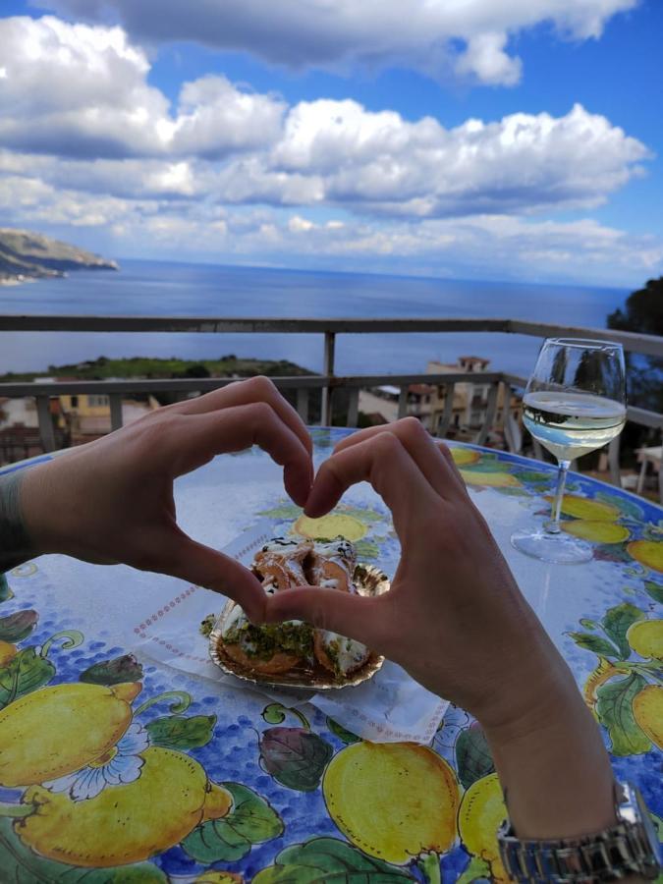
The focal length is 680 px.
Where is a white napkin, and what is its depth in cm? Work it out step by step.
Location: (346, 707)
Opposite edges: (157, 610), (437, 728)
Span in the image = √((437 - 157)² + (728 - 610)²) = 304 px
Physical span ≈ 20.6 cm
Depth = focal length × physical span / span in the image = 680 × 20.6 / 304 = 46.1 cm
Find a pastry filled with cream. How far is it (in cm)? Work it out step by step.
Location: (296, 634)
Opposite edges: (270, 675), (323, 541)
Span in the image = √((323 - 270)² + (675 - 541)²) = 144 px
Physical span ≈ 10.0 cm
Depth = focal length × physical span / span in the image = 680 × 10.0 / 144 = 47.2 cm
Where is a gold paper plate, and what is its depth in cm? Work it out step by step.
Location: (305, 671)
Opposite edges: (227, 673), (388, 588)
Span in the image = √((388 - 227)² + (673 - 588)²) = 182 px
Physical span ≈ 12.4 cm
Depth = focal length × physical span / span in the image = 680 × 12.4 / 182 = 46.3 cm
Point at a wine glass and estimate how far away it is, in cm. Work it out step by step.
Location: (572, 426)
Opposite edges: (548, 560), (583, 340)
Span in the image = √((583 - 548)² + (560 - 340)²) = 223 px
Physical span ≈ 22.6 cm
Depth = focal length × physical span / span in the image = 680 × 22.6 / 223 = 68.9 cm
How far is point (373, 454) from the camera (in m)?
0.360
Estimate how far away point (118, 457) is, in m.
0.356
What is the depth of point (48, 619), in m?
0.522
